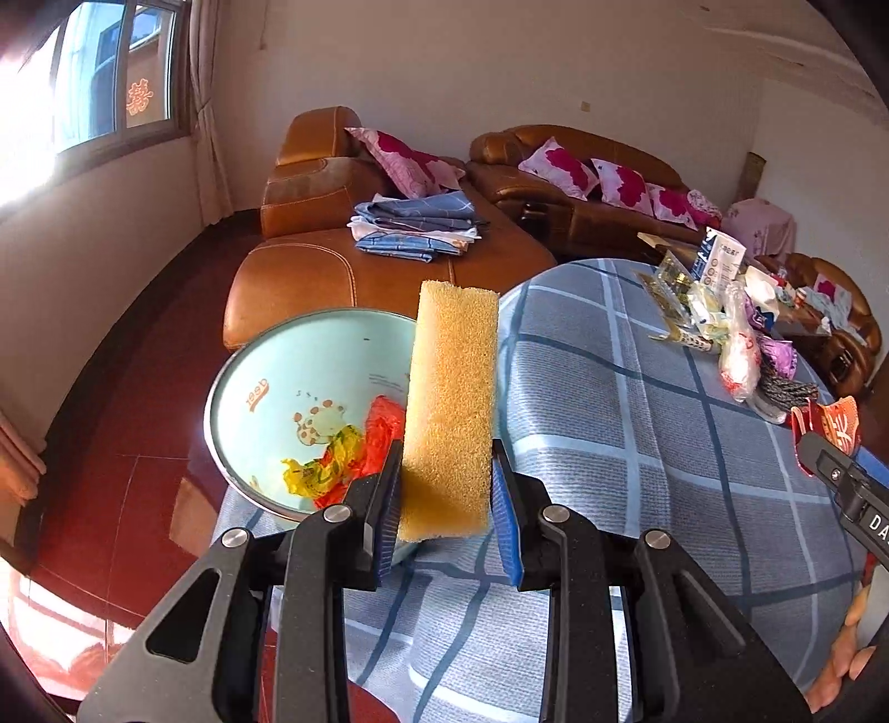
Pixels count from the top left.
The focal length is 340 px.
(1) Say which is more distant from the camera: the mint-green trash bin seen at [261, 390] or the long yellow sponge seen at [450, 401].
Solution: The mint-green trash bin
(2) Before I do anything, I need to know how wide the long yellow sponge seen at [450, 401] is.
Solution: Roughly 2.9 cm
